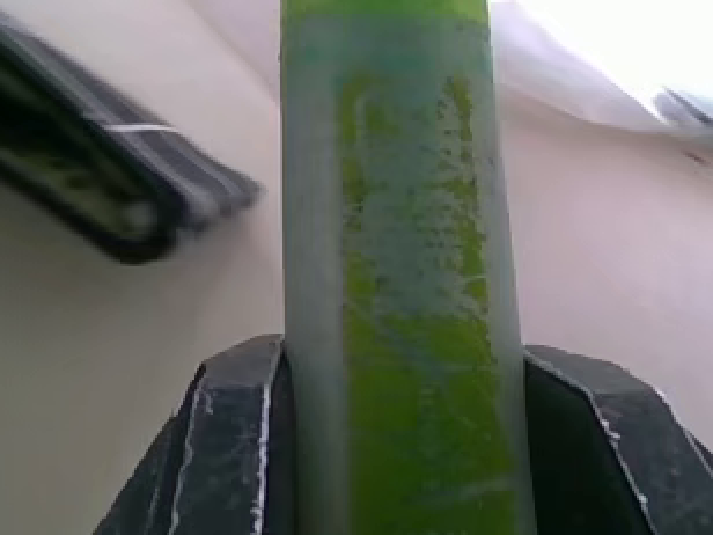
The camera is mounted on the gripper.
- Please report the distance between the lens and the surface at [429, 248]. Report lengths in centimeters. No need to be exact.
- Around 9 centimeters.
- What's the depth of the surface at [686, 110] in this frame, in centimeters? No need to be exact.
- 46 centimeters, roughly.
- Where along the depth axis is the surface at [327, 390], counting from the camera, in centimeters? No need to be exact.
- Approximately 9 centimeters.
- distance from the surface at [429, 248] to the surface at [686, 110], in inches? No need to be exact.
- Around 16 inches, point to point.
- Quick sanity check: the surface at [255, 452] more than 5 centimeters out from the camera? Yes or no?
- yes
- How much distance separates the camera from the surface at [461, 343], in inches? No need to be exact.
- About 4 inches.
